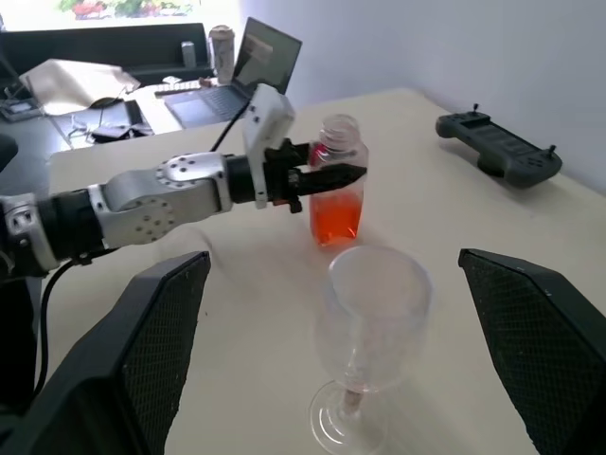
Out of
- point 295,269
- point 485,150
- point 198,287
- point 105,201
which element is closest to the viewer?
point 198,287

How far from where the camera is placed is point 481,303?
9.3cm

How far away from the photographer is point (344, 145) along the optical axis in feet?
1.286

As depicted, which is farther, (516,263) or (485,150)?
(485,150)

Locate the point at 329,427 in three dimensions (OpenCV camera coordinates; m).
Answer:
(0.024, 0.168, 0.310)

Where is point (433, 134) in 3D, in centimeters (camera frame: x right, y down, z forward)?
(26.6, -18.7, 74.4)

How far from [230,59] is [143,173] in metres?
1.119

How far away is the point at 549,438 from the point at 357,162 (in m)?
0.354

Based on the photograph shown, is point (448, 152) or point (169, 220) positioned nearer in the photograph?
point (169, 220)

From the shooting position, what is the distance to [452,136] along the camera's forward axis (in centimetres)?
66.8

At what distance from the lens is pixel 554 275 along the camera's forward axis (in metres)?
0.076

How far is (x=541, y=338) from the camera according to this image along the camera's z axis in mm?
70

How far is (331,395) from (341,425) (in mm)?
26

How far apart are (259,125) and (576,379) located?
1.040 feet

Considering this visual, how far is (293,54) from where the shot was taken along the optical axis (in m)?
1.059

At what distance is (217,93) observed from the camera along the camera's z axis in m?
1.282

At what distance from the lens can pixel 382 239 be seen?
0.494 meters

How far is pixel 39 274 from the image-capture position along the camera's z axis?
0.333m

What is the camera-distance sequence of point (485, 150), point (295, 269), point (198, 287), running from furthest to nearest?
point (485, 150) → point (295, 269) → point (198, 287)

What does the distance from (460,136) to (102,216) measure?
57.7 cm

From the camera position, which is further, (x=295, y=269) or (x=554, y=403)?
(x=295, y=269)

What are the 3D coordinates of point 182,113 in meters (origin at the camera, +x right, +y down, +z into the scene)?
(-0.366, -0.355, 1.152)

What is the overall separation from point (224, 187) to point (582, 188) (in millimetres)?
586
